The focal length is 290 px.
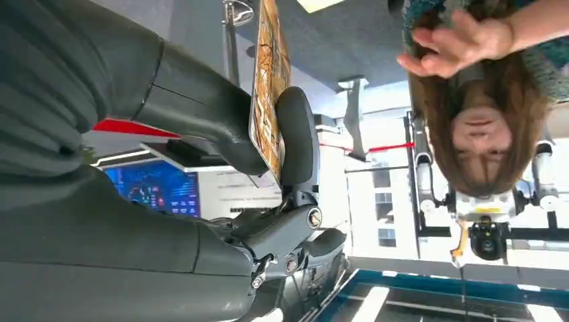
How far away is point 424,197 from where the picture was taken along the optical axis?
6.471ft
